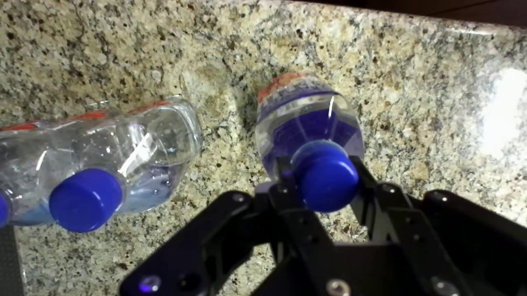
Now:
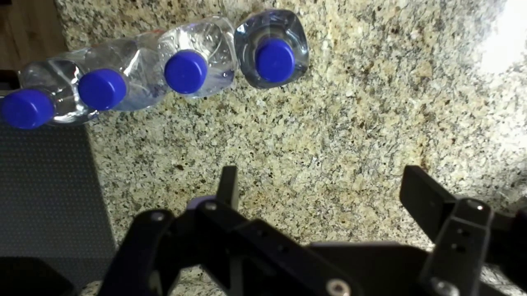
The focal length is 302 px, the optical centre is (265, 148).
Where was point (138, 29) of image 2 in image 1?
[83, 107]
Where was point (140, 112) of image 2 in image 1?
hidden
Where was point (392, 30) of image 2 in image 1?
[382, 126]
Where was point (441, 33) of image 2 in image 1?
[438, 133]
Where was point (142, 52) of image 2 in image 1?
[48, 155]
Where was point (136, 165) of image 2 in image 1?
[69, 260]
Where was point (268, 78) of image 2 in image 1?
moved
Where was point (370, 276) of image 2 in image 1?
on the gripper
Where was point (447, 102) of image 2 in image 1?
hidden
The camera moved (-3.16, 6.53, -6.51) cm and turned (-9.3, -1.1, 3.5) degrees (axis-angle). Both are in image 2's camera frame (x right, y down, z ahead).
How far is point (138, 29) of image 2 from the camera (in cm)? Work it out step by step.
Same point in image 1: (83, 107)
Lens distortion: small
Corrected for the turn = (83, 107) rotated by (9.3, 1.1, -3.5) degrees = (81, 68)
Shift in x = 81 - 138 = -57 px
Pixels from centre = 81 - 265 = -184 px
Depth = (focal length * move right - pixels from centre * move ahead) / shift = (302 * (-3.16) - (-184) * (-6.51)) / (-57) = (-954.32 - 1197.84) / (-57) = -2152.16 / (-57) = 37.8 cm
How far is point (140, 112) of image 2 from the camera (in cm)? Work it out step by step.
Same point in image 1: hidden, so can't triangulate
Estimated depth ~ 42.6 cm
